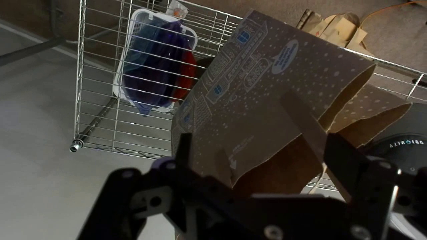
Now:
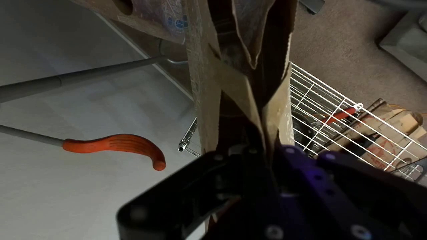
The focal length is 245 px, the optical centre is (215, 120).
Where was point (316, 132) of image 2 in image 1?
hidden
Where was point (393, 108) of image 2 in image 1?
[324, 17]
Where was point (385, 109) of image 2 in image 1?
[314, 21]
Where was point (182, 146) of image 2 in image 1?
[75, 145]
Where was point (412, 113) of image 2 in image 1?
[346, 15]
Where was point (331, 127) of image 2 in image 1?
hidden
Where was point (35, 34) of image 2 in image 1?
out of view
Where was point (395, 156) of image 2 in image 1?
hidden
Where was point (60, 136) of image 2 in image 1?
out of view
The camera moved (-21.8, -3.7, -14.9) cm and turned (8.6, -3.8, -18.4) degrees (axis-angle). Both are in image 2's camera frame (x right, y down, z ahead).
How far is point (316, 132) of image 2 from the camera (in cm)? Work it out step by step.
In image 1: hidden, so can't triangulate
Estimated depth: about 101.1 cm
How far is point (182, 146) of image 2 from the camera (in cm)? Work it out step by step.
In image 1: (75, 145)
Lens distortion: small
Corrected for the turn = (75, 145) rotated by (-8.6, 3.8, 18.4) degrees = (88, 138)
Parallax in x = 88 - 182 = -94 px
Pixels from centre = 88 - 215 = -127 px
Depth = (focal length * move right - pixels from centre * move ahead) / parallax = (245 * (-21.8) - (-127) * (-14.9)) / (-94) = (-5341 - 1892.3) / (-94) = -7233.3 / (-94) = 77.0 cm
